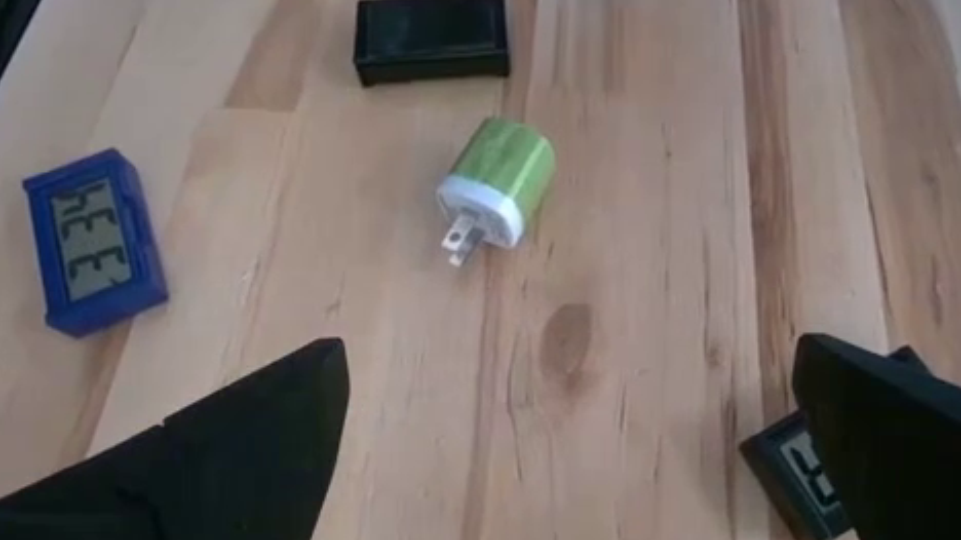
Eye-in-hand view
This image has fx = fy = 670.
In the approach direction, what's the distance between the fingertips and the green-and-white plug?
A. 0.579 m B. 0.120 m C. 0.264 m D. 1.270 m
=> B. 0.120 m
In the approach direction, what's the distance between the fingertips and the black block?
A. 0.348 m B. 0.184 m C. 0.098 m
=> B. 0.184 m
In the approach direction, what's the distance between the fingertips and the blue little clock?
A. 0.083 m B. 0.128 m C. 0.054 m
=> B. 0.128 m
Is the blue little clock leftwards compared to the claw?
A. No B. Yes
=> B. Yes
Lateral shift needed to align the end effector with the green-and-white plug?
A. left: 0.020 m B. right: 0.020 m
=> A. left: 0.020 m
